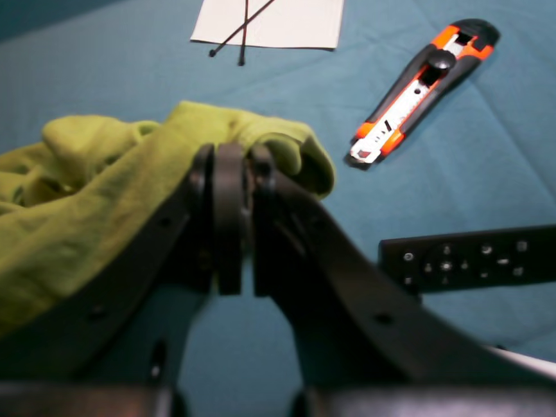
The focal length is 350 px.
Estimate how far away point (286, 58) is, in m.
0.324
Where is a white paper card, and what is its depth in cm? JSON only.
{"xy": [299, 22], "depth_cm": 33.8}
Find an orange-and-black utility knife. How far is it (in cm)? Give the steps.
Position in the image: (444, 62)
Endpoints: (401, 74), (433, 106)
Span in the image = √((433 - 401)² + (106 - 74)²) = 45 px
True span ≈ 3.7 cm
Distance = focal length · true span / span in the image = 350 · 3.7 / 45 = 28.8 cm
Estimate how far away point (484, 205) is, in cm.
25.2
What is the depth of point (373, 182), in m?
0.268
